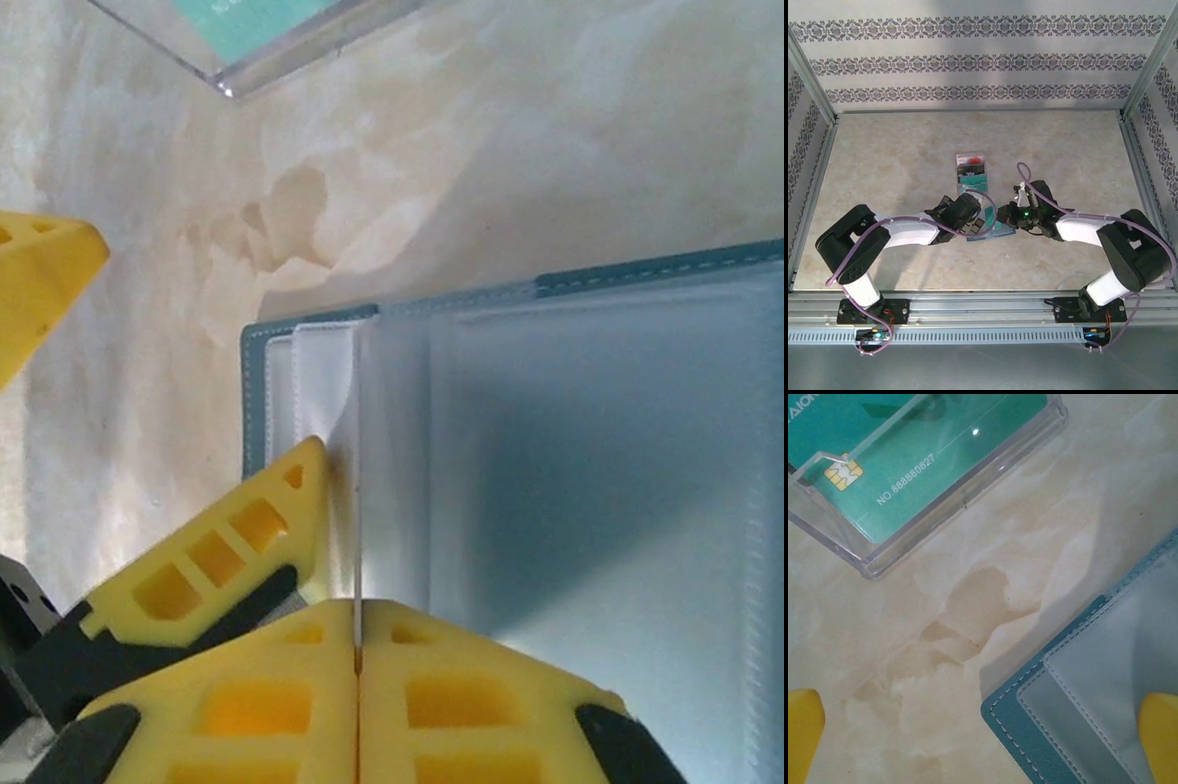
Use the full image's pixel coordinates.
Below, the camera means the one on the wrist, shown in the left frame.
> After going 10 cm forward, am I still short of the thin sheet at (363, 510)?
no
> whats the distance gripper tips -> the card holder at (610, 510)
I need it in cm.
~4.4 cm
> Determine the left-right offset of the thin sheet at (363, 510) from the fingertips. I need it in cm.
right by 0.2 cm
